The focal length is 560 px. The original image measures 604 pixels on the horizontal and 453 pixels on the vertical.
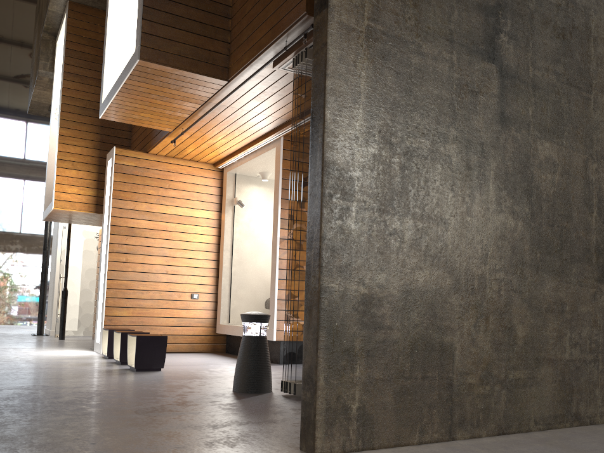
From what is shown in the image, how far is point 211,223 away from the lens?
913cm

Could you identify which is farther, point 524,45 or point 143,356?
point 143,356

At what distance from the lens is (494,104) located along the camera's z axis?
363cm

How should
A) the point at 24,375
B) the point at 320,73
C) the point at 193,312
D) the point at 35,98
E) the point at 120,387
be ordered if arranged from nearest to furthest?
the point at 320,73 < the point at 120,387 < the point at 24,375 < the point at 193,312 < the point at 35,98

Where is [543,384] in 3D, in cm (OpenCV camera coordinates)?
(156, 102, 359)

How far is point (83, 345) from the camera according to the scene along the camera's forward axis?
960 cm

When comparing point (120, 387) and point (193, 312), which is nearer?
point (120, 387)

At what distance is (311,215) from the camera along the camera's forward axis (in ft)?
9.77

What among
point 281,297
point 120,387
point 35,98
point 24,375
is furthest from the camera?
point 35,98

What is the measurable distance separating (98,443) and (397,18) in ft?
9.32

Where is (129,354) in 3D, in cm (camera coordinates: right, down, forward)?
(-197, 146, 632)

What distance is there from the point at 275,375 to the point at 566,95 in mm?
3916

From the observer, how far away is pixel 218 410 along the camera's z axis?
3858mm

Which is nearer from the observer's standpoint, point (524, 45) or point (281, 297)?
point (524, 45)

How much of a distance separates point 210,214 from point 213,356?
230 cm

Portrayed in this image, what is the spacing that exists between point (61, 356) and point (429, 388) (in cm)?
588

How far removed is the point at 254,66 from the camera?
5.55m

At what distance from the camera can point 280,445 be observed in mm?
2910

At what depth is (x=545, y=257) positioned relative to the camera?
12.2 feet

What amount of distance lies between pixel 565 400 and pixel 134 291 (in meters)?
6.35

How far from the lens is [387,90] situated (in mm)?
3200

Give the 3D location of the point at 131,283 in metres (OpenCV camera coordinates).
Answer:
(-2.56, 0.85, 8.37)

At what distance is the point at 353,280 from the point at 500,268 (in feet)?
3.68
